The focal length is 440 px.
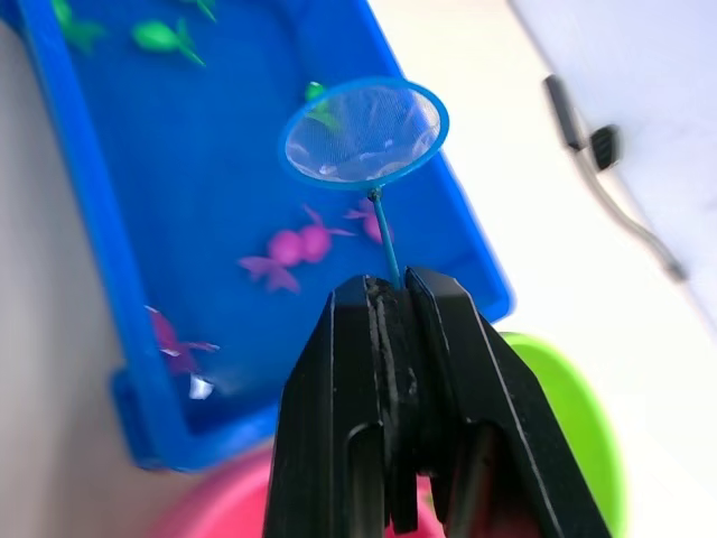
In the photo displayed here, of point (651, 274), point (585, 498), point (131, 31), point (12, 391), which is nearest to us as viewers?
point (585, 498)

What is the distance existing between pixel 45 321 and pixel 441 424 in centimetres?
19.4

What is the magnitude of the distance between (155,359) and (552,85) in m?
0.572

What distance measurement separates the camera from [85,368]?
0.190 meters

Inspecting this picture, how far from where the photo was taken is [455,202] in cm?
24.9

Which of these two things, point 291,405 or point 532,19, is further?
point 532,19

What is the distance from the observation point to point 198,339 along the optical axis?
0.214m

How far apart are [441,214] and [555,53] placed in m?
0.490

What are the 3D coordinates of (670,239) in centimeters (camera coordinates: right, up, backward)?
(40.5, 3.4, -56.6)

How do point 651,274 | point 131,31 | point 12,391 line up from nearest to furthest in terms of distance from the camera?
1. point 12,391
2. point 131,31
3. point 651,274

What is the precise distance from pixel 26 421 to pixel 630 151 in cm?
66.5

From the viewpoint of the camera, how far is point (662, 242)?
0.557 meters

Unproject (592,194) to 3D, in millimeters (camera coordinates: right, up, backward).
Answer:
(268, 82, -504)

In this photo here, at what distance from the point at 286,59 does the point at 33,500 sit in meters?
0.287

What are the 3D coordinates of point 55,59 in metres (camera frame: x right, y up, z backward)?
(-0.116, 0.078, -0.165)

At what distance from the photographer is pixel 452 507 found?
6.1cm

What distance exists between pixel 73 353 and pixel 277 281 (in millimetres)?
100

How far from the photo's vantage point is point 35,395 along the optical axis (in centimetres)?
17.6

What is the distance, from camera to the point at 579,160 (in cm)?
51.7

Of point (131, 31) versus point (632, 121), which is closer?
point (131, 31)

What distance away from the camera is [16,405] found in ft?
0.565

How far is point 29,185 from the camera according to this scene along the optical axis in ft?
0.656

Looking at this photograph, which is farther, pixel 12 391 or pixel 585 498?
pixel 12 391
